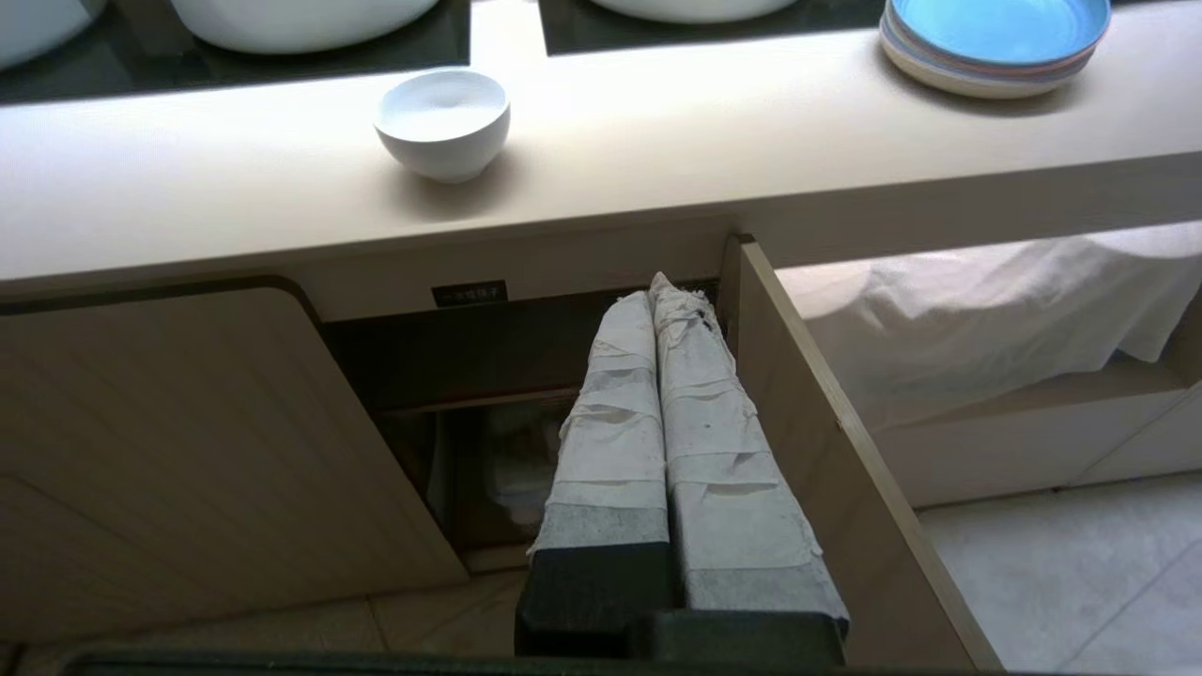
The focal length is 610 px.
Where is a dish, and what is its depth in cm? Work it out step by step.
Location: (444, 119)
Endpoints: (375, 126), (508, 126)
Span in pixels = 508 - 375 = 133 px
True span ≈ 11.1 cm
Depth = focal length * true span / span in pixels = 610 * 11.1 / 133 = 50.9 cm
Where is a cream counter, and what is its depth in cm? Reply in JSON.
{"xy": [236, 189], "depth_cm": 53.6}
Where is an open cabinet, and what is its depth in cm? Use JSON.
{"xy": [470, 394], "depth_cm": 91.7}
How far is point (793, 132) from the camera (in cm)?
57.9
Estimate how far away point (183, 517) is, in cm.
82.2
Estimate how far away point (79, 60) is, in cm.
68.4
